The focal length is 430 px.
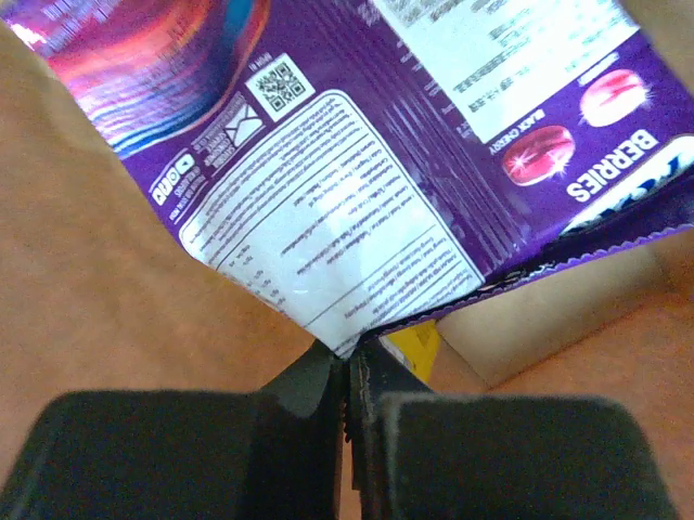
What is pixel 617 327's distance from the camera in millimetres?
240

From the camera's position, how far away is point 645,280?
0.747 feet

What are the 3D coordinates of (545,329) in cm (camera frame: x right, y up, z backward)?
(11.3, -3.8, -24.4)

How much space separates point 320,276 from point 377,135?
0.039 meters

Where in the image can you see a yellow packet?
[416,340]

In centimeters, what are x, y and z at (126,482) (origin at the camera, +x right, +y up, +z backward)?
(-1.6, -1.6, -3.0)

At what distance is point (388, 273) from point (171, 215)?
0.061 m

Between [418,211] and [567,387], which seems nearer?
[418,211]

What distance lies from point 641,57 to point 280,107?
0.089m

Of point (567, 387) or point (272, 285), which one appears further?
point (567, 387)

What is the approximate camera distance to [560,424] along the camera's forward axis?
0.105ft

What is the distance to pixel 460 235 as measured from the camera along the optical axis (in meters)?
0.107

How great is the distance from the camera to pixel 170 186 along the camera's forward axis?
0.116m

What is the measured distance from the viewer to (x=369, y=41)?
10.9 centimetres

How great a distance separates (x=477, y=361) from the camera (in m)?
0.252

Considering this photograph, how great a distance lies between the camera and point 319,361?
0.095m

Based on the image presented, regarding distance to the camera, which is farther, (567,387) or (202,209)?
(567,387)

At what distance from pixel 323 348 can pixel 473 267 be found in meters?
0.042
